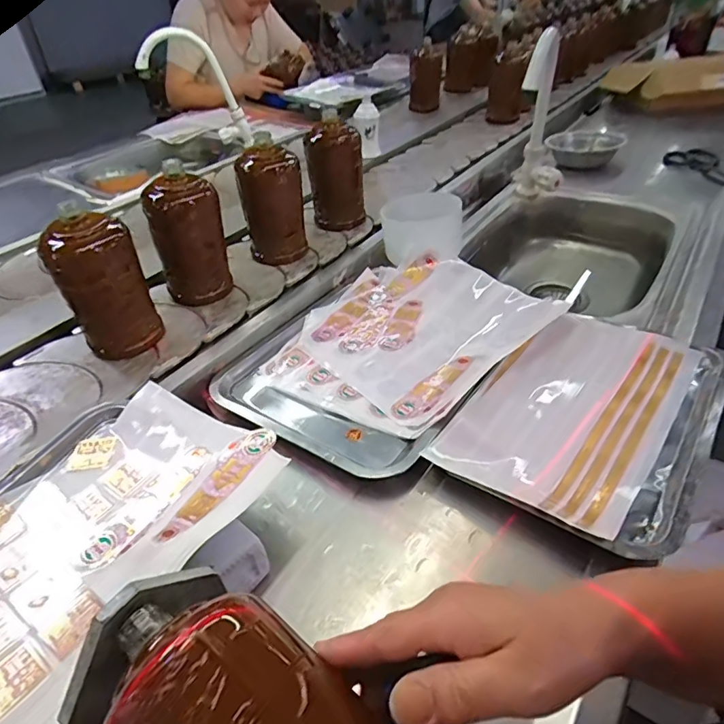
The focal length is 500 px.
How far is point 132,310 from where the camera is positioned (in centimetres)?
58.7

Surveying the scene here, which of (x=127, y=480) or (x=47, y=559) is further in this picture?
(x=127, y=480)

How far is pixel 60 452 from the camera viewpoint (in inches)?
17.73

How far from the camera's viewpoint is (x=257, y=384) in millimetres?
583

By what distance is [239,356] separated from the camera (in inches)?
24.41

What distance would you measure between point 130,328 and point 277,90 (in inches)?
56.25

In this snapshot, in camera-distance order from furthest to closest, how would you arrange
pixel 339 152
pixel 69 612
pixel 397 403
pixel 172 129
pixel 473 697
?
pixel 172 129, pixel 339 152, pixel 397 403, pixel 69 612, pixel 473 697

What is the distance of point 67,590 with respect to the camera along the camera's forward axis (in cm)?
35.0

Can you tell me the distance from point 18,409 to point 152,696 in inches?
17.85

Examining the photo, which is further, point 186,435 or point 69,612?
point 186,435

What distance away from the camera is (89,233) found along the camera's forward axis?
545 millimetres

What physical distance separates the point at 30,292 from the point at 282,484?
556 mm

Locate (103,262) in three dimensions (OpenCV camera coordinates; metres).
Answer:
(-0.288, -0.111, 0.552)

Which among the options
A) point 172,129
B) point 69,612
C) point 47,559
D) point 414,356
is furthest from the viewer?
point 172,129

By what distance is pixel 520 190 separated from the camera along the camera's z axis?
104.2 centimetres

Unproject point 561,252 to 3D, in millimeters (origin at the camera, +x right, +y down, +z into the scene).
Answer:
(391, -215, 971)

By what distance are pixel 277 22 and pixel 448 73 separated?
66.3 cm

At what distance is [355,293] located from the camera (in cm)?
73.7

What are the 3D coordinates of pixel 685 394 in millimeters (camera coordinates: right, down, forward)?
(336, 34, 516)

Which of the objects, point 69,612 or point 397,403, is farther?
point 397,403

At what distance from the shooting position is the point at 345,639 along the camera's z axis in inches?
9.92

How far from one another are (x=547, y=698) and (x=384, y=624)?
0.255 feet

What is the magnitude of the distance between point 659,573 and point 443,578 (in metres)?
0.164
